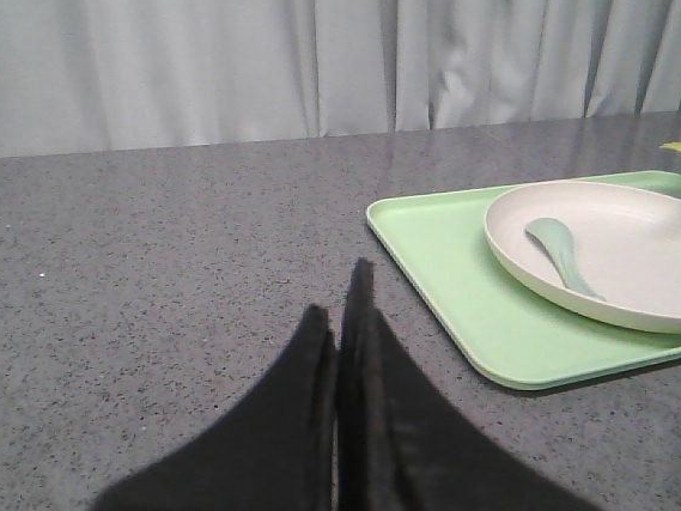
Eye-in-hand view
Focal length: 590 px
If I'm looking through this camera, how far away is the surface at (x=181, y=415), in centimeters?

34.7 centimeters

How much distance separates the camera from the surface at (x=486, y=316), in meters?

0.432 meters

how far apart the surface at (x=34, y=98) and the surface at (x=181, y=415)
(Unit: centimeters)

49.0 centimeters

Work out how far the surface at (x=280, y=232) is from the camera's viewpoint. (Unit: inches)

21.3 inches

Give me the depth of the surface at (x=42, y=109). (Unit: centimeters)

67.4 centimeters

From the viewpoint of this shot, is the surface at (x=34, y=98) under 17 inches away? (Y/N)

N

